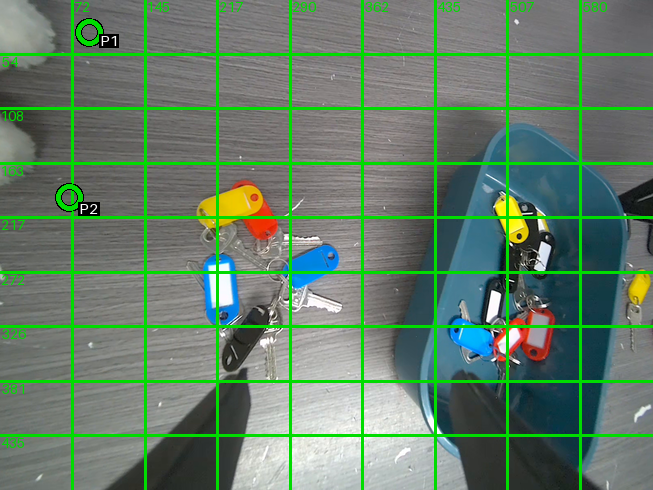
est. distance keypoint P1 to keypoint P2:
0.120 metres
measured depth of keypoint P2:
0.198 metres
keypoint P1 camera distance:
0.212 metres
